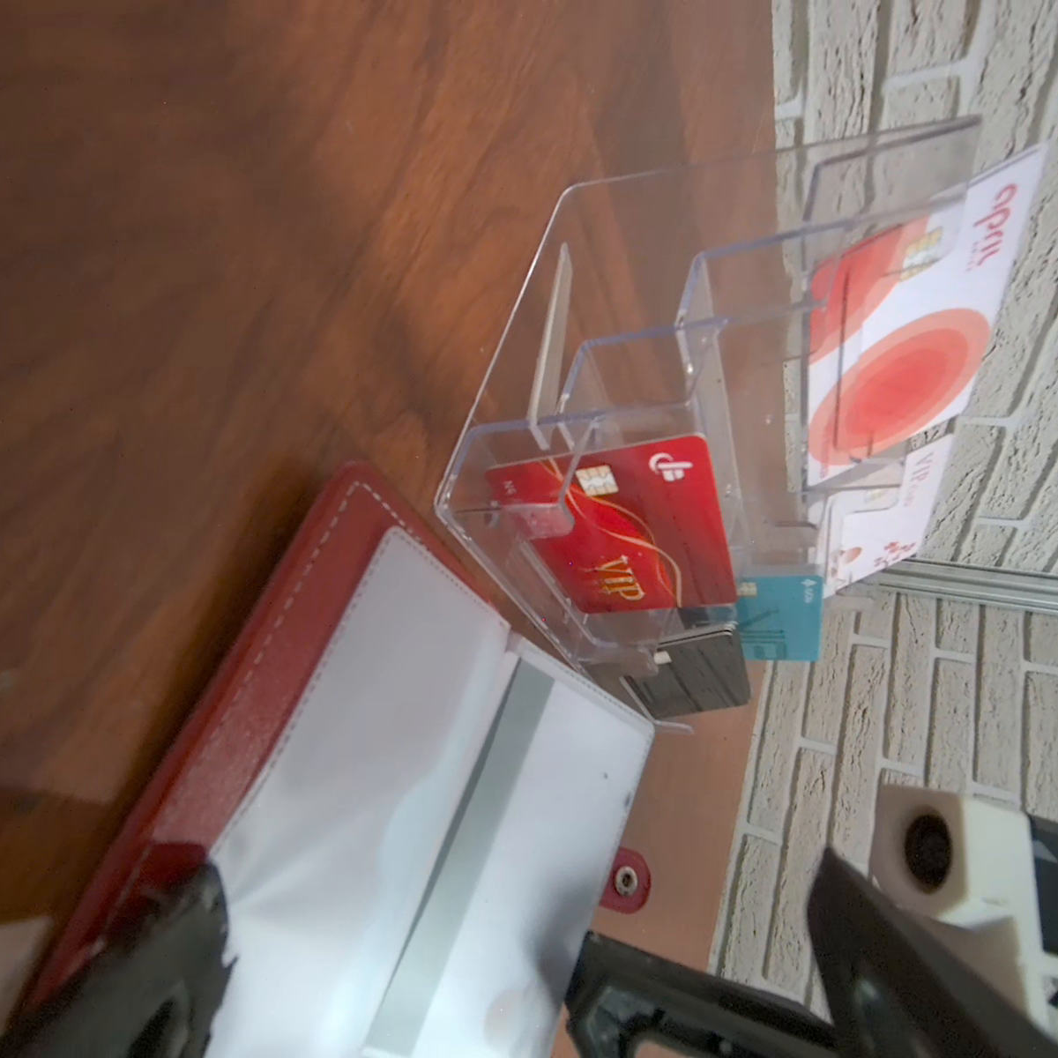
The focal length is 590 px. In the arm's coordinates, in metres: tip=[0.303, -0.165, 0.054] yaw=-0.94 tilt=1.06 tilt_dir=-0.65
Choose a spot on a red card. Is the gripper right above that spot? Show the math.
Red card: at (644, 548)
Going straight down, the gripper lands at: (351, 820)
Offset right in the picture ≈ 0.093 m
Offset up in the picture ≈ 0.035 m
Picture right, in the arm's axes = (cos(yaw), sin(yaw)) = (cos(-0.94), sin(-0.94)) = (0.590, -0.808)
Picture up, in the arm's axes = (-sin(yaw), cos(yaw)) = (0.808, 0.590)
Move = offset right * picture right + offset up * picture up = 0.093 * (0.590, -0.808) + 0.035 * (0.808, 0.590) = (0.083, -0.054) m
Goal = tip + move = (0.303, -0.165) + (0.083, -0.054) = (0.386, -0.219) m
Length of the move = sqrt(0.083^2 + (-0.054)^2) = 0.099 m
Lined up (within 0.02 m)? 0.099 >= 0.02, so no
